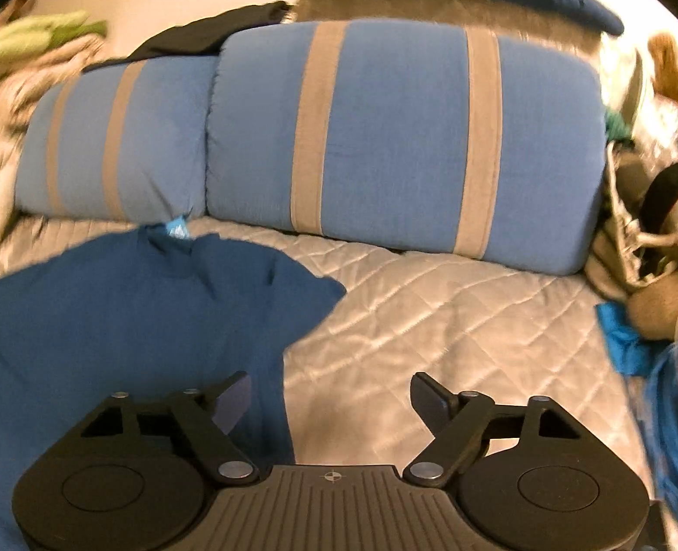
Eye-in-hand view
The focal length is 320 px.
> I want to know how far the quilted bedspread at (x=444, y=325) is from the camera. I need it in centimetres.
29.1 cm
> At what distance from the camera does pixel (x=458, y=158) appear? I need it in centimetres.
34.9 cm
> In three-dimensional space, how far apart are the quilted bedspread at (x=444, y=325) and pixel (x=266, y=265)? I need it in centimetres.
18.8 cm
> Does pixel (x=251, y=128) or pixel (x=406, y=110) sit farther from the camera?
pixel (x=251, y=128)
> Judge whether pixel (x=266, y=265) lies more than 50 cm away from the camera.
no
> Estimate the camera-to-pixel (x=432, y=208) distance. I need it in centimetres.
37.8 cm
